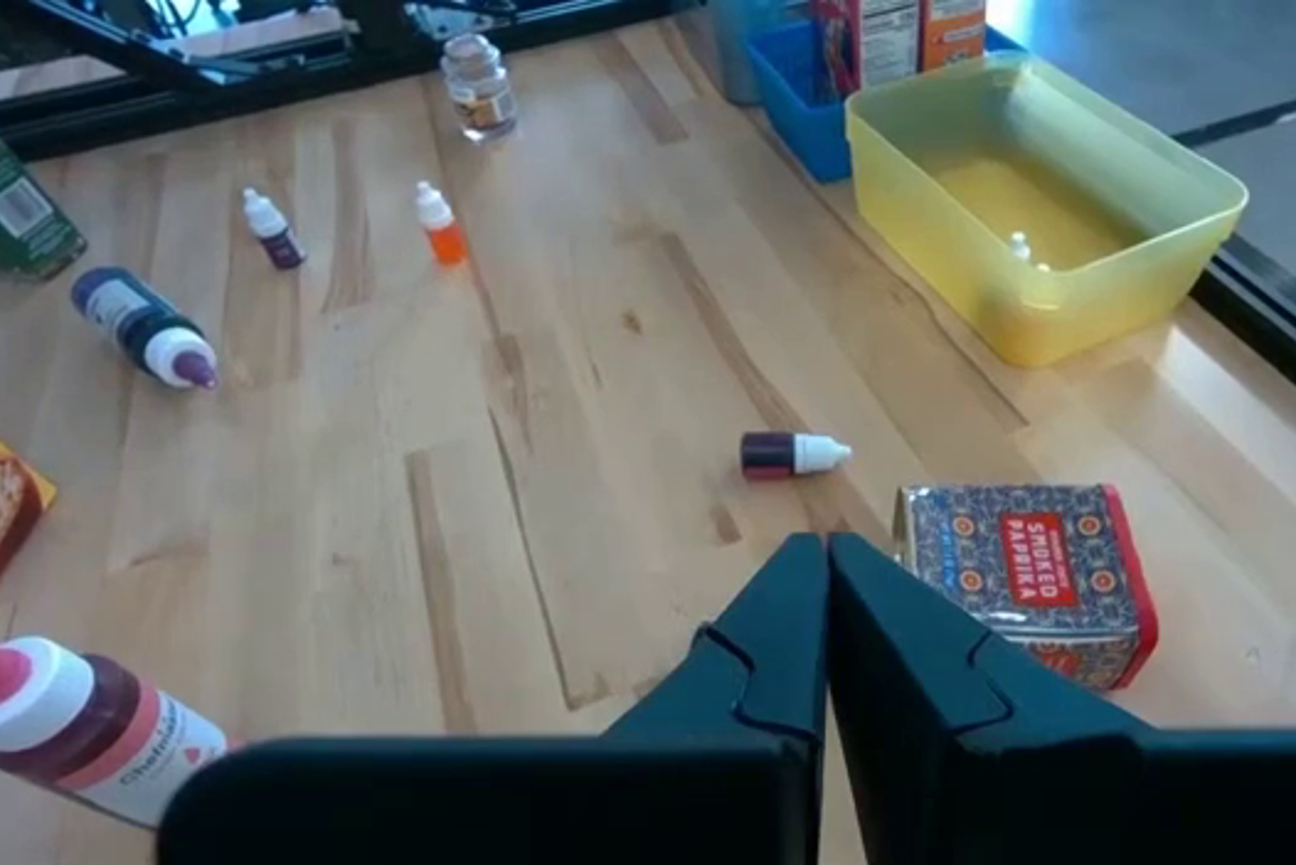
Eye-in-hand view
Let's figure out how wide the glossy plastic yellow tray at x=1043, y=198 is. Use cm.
20.7 cm
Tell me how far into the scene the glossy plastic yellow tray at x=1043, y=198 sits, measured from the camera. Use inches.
19.0 in
